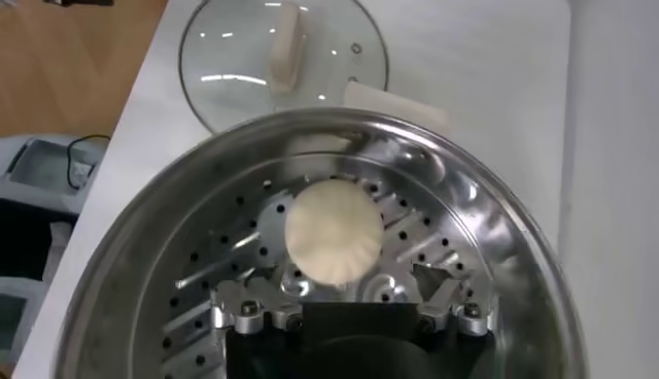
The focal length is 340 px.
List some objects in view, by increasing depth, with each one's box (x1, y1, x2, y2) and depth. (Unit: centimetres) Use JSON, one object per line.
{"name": "metal steamer pot", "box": [55, 109, 586, 379], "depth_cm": 26.0}
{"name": "glass pot lid", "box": [179, 0, 388, 132], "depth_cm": 45.3}

